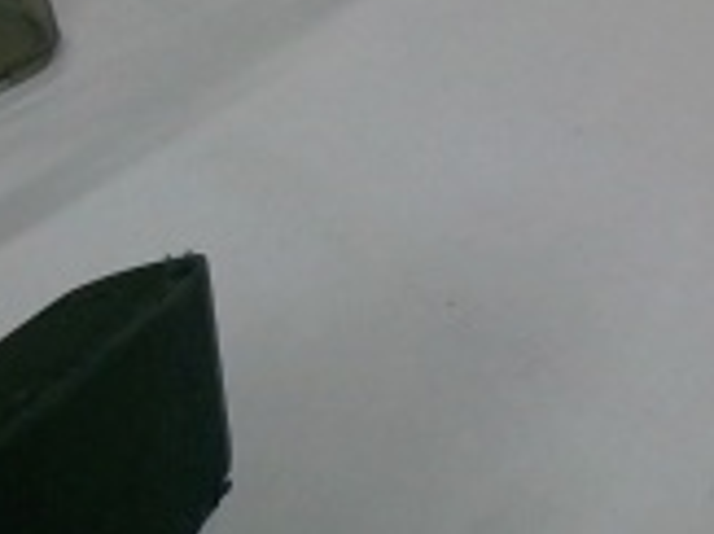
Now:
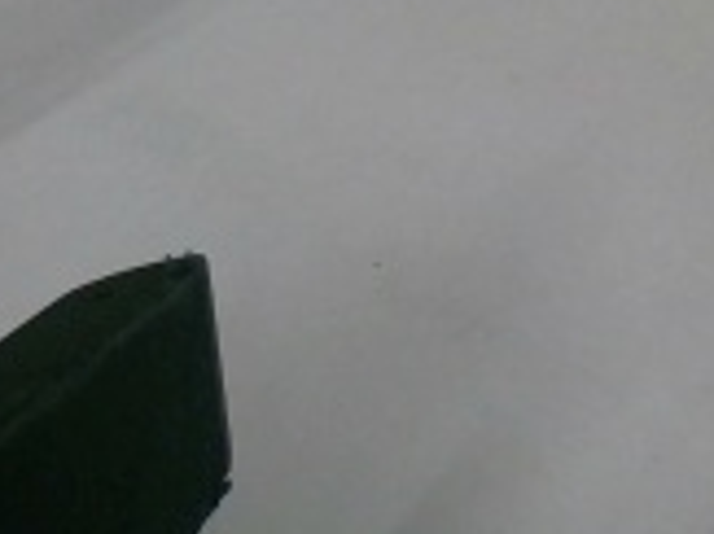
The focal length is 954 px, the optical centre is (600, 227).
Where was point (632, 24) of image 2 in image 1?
[688, 79]
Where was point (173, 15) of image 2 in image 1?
[261, 65]
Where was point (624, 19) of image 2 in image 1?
[680, 74]
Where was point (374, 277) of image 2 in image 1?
[447, 315]
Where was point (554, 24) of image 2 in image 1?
[614, 78]
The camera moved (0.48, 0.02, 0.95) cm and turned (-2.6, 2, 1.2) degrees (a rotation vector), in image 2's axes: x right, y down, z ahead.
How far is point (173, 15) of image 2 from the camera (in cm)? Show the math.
Same point in image 1: (261, 65)
Lens distortion: small
With the camera's turn undone = (261, 65) rotated by (2.6, -2, -1.2) degrees = (216, 25)
Disparity in x = 216 - 173 = 43 px
Pixels from centre = 216 - 600 = -384 px
Depth = (focal length * move right - pixels from centre * move ahead) / disparity = (954 * 0.48 - (-384) * 0.95) / 43 = (457.92 - (-364.8)) / 43 = 822.72 / 43 = 19.1 cm
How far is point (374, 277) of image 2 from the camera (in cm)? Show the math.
Same point in image 1: (447, 315)
Lens distortion: small
With the camera's turn undone = (447, 315) rotated by (2.6, -2, -1.2) degrees = (415, 275)
Disparity in x = 415 - 374 = 41 px
Pixels from centre = 415 - 600 = -185 px
Depth = (focal length * move right - pixels from centre * move ahead) / disparity = (954 * 0.48 - (-185) * 0.95) / 41 = (457.92 - (-175.75)) / 41 = 633.67 / 41 = 15.5 cm
